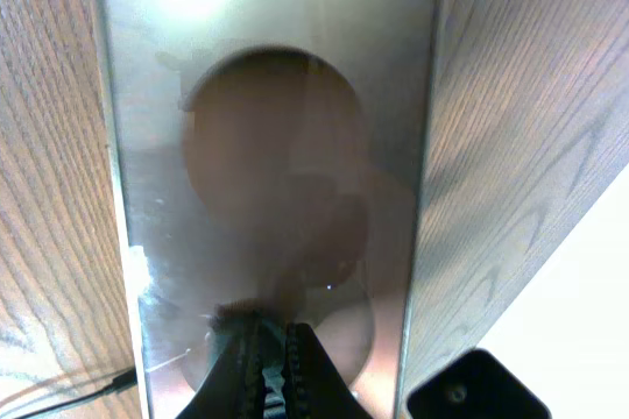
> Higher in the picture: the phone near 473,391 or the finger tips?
The finger tips.
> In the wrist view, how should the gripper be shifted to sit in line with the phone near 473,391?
Right 7.7 centimeters, down 6.0 centimeters.
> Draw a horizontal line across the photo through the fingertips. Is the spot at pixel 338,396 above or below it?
Below.
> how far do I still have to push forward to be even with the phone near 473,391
Approximately 3.3 centimeters.
